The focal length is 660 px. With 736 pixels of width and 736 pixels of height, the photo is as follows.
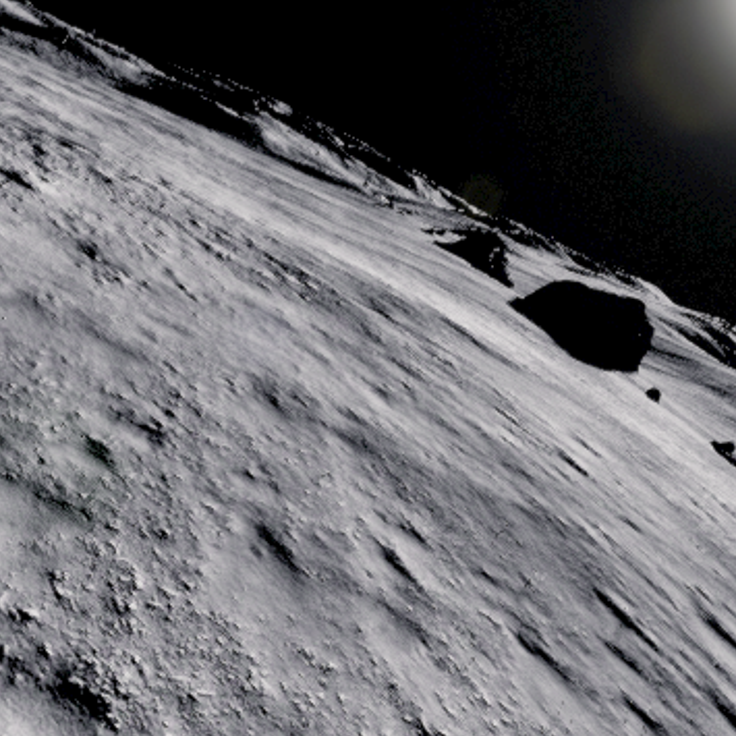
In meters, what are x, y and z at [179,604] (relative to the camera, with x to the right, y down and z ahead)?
(-1.80, 2.19, 6.90)

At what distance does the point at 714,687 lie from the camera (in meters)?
11.9

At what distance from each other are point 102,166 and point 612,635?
23764 mm

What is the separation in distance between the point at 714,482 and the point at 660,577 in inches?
775

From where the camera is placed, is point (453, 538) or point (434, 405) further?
point (434, 405)

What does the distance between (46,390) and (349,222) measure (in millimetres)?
61266

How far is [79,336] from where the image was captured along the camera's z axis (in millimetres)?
10617

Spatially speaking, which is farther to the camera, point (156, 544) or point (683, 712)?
point (683, 712)

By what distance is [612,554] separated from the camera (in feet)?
46.6

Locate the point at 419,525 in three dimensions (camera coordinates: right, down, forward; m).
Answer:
(0.84, 2.38, 11.03)

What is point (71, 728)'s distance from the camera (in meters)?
5.36

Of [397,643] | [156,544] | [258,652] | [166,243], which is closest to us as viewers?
[258,652]

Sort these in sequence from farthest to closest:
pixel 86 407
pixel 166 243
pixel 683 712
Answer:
pixel 166 243
pixel 683 712
pixel 86 407

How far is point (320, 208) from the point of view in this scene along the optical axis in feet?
232

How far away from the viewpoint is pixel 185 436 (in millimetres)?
9614

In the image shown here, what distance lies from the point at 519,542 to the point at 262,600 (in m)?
6.22

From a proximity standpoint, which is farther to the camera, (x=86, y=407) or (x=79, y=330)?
(x=79, y=330)

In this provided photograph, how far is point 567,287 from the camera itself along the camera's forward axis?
6964cm

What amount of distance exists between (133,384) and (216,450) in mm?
1702

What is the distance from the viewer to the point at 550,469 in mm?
17221

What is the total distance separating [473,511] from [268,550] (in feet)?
17.1

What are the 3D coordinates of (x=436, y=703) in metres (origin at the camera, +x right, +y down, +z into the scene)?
(0.73, 3.42, 7.64)

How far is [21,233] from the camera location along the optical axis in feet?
44.9
